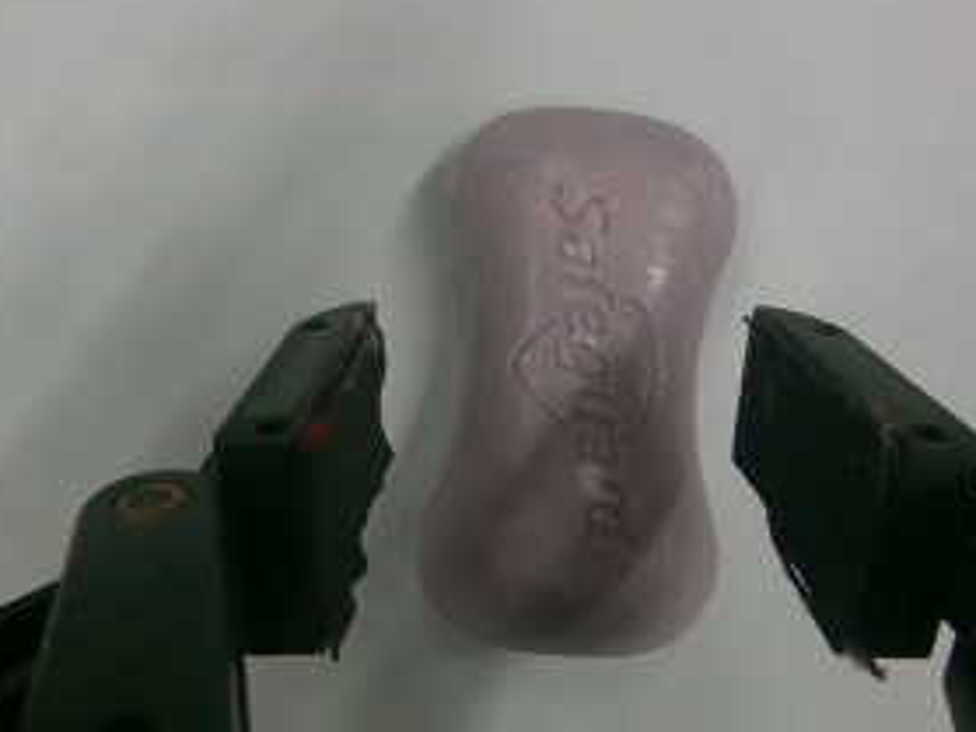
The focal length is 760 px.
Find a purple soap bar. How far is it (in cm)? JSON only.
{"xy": [568, 527], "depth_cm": 11.6}
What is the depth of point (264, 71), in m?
0.154
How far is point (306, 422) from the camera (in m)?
0.073
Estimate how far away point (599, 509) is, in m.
0.116
